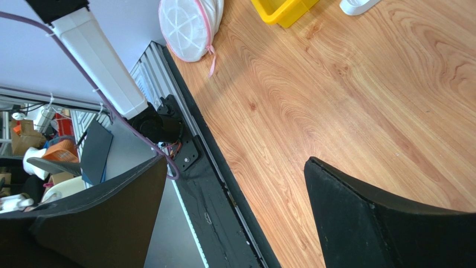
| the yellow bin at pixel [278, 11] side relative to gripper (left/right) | Right |
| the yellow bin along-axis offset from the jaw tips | 31.5 centimeters |
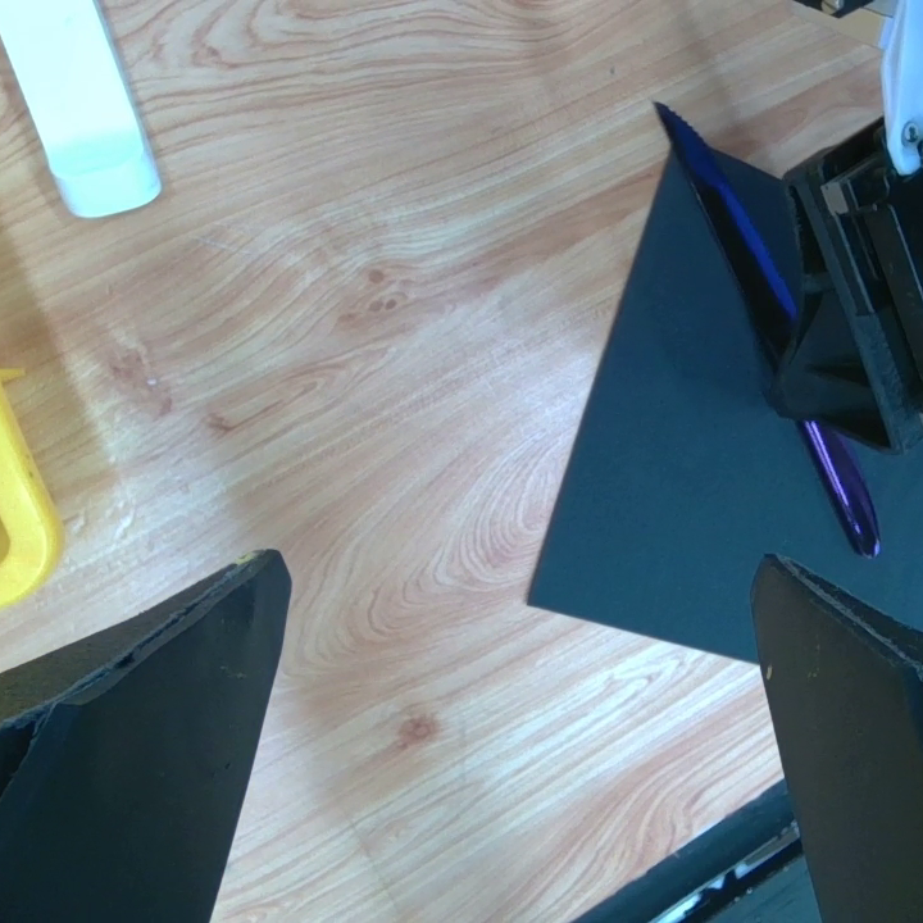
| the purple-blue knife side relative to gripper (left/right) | Right |
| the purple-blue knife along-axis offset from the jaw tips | 22.7 centimeters |
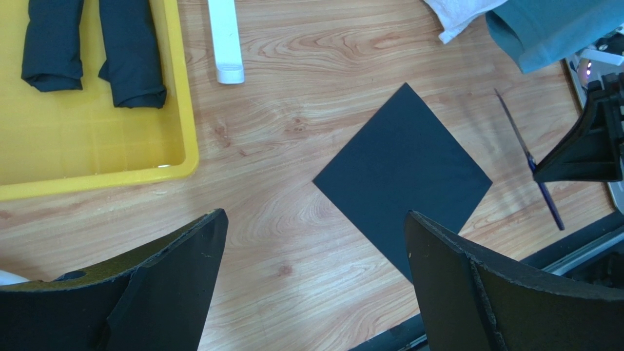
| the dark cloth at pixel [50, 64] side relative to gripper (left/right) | Left |
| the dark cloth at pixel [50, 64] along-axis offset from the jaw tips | 17.9 centimeters |
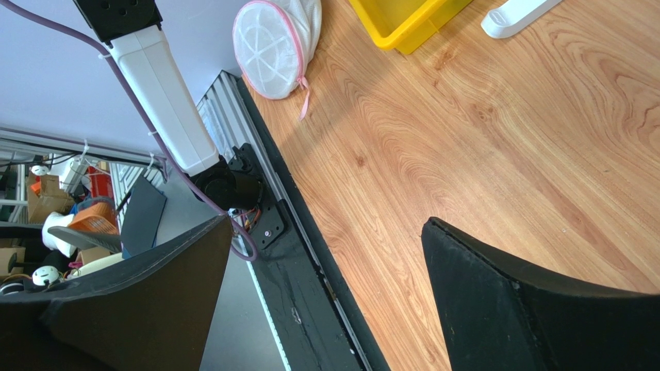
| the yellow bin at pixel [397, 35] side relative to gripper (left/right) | Right |
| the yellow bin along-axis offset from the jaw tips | 30.7 centimeters |
